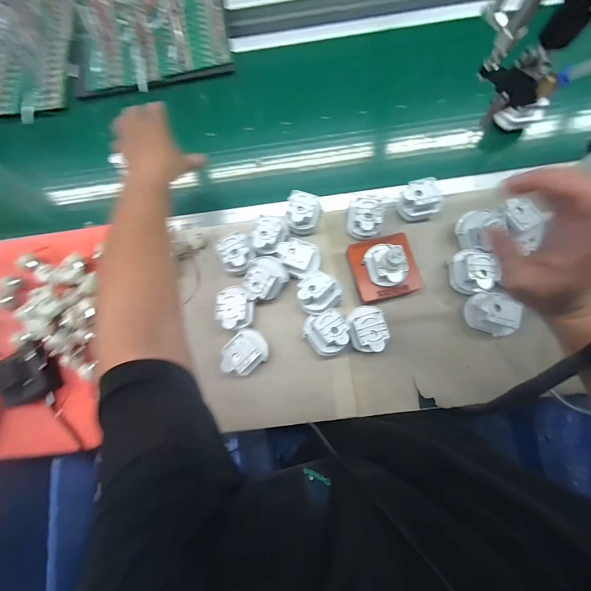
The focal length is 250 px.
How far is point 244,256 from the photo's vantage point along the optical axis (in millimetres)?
405

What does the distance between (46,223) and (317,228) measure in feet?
4.464

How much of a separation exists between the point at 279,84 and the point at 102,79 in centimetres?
38.8

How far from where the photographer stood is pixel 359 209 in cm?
41.6

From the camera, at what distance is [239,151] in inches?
19.38

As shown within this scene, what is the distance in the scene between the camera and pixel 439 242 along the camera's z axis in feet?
1.391

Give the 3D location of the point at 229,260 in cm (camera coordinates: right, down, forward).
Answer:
(-10.8, -5.7, 40.9)

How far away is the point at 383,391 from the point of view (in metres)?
0.401

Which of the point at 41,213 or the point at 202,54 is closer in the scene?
the point at 202,54

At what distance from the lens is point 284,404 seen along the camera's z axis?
0.384m

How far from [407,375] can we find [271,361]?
221 mm

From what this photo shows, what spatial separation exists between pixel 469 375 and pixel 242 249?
411 mm

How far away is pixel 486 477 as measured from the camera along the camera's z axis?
24.9 centimetres

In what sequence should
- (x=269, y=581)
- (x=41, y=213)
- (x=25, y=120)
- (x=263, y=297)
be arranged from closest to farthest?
(x=269, y=581) < (x=263, y=297) < (x=25, y=120) < (x=41, y=213)

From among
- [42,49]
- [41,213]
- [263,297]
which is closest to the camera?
[263,297]

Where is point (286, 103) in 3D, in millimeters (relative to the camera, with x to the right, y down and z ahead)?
(-21, -455, 595)

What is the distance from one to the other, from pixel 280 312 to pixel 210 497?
0.270m

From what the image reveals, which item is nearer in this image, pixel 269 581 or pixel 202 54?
pixel 269 581

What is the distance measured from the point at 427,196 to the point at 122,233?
0.439 metres

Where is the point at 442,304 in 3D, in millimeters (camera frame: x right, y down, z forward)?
(251, 15, 427)

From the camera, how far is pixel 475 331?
402mm

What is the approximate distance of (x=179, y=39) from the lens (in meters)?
0.538

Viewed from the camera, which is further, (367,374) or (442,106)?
(442,106)
